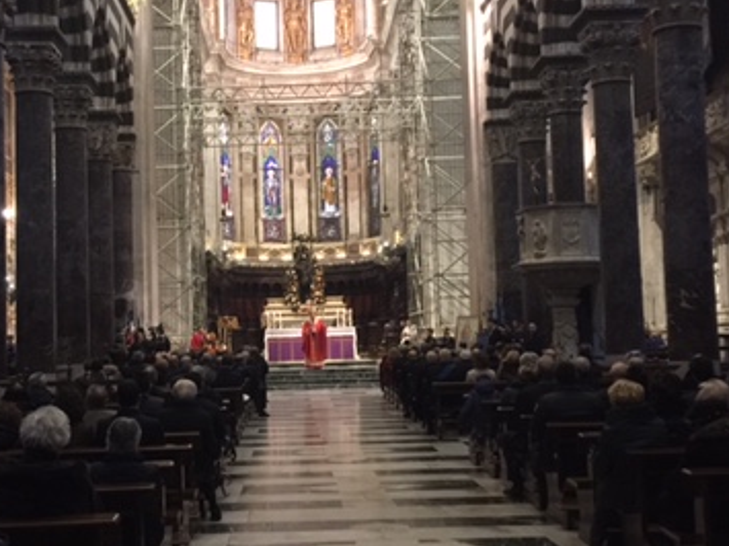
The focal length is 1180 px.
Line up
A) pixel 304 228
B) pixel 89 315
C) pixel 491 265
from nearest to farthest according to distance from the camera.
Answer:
pixel 89 315, pixel 491 265, pixel 304 228

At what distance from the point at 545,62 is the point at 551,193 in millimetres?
2512

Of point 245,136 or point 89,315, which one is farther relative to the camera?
point 245,136

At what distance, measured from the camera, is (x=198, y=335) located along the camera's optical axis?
2927 centimetres

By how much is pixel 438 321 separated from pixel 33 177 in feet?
57.1

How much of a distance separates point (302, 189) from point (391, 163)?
17.3 ft

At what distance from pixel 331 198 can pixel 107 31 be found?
26.7 meters

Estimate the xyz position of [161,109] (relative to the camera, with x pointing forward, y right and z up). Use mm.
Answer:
(36151, -6292, 5060)

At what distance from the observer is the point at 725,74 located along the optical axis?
23.3m

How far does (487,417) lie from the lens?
1301cm

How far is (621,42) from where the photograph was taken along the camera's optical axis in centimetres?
1845

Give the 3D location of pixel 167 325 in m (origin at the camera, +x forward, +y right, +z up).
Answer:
(35.72, -6.02, -1.60)

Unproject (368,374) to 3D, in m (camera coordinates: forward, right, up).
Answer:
(34.23, 0.11, -2.94)

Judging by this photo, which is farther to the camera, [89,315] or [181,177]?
[181,177]

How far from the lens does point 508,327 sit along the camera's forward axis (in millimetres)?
23035

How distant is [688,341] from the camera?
48.6 feet

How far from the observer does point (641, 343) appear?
17944 millimetres

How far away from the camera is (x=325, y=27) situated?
53.1 m

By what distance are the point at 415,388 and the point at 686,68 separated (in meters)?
6.87

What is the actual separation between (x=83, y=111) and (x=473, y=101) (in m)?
11.5

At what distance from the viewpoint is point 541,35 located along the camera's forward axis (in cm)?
2251

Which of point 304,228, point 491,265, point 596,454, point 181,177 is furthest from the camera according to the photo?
point 304,228

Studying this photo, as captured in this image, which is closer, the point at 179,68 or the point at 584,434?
the point at 584,434
